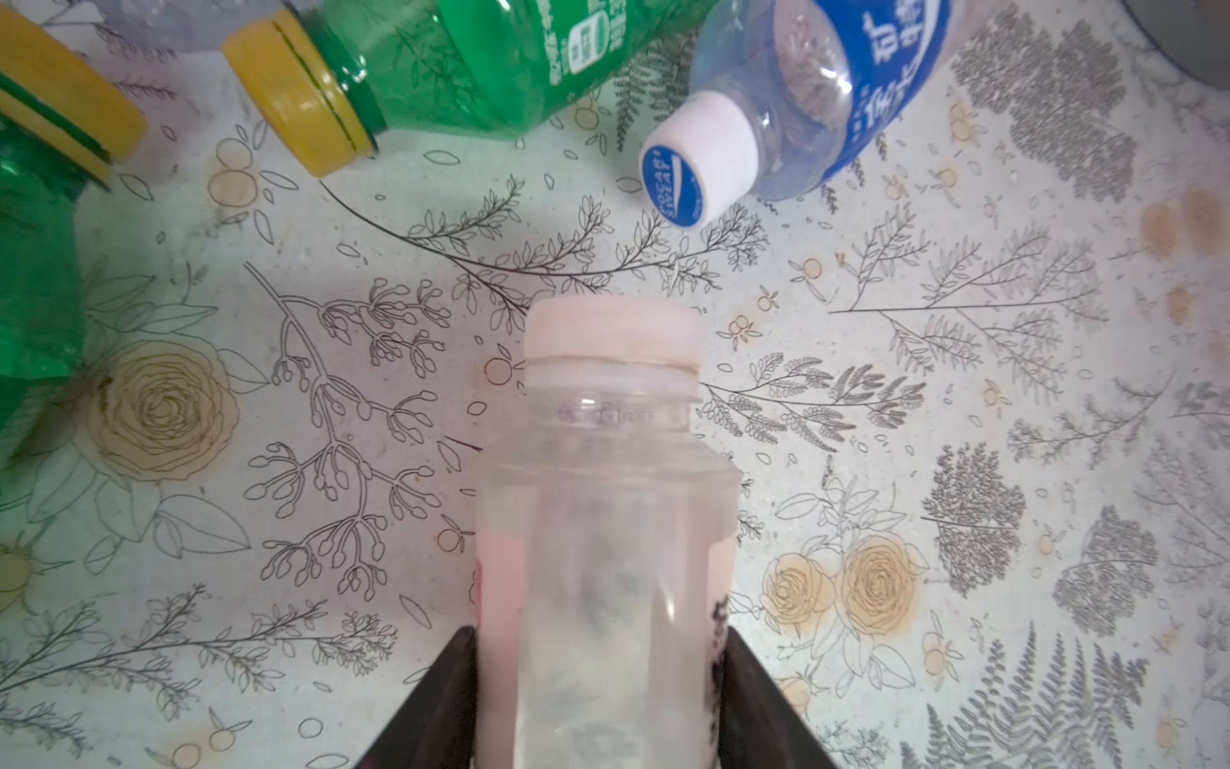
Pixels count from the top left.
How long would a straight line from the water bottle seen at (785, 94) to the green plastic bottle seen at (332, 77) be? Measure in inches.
About 4.7in

